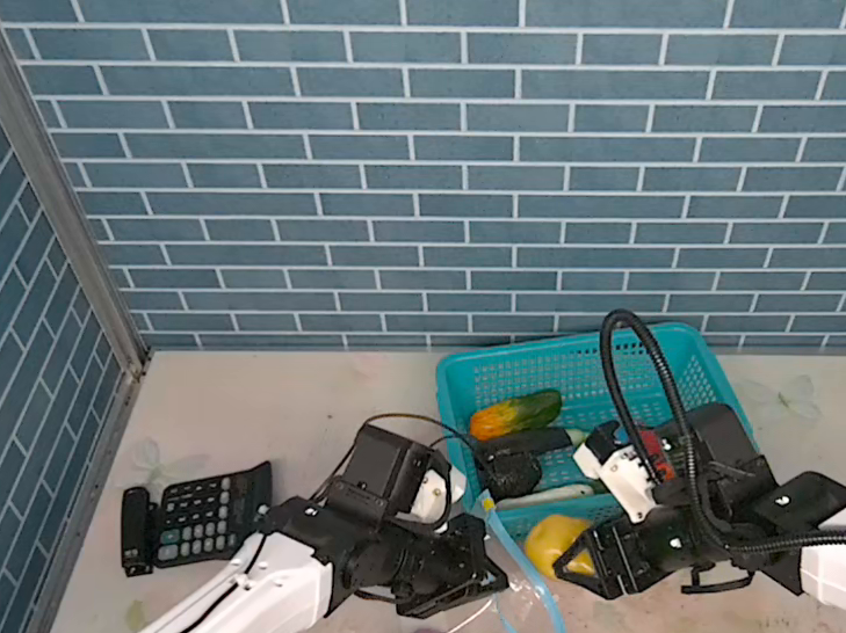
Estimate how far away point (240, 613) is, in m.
0.531
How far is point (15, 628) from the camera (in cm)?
99.6
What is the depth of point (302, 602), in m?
0.579
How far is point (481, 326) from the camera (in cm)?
123.9
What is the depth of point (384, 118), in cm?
98.7
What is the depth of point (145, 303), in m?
1.202
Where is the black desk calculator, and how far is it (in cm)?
(183, 504), 104.8 cm
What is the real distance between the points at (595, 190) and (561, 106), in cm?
12.2
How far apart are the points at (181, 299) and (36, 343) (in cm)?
22.1
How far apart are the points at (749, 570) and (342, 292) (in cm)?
75.9
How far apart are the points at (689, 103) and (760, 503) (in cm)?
54.8
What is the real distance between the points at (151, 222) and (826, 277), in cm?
89.9
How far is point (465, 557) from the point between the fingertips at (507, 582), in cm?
10.6
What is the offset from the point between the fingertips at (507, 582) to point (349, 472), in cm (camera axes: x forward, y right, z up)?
-15.4, -12.6, 11.6
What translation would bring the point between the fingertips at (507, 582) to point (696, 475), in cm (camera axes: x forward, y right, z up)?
-17.7, 14.6, 11.4
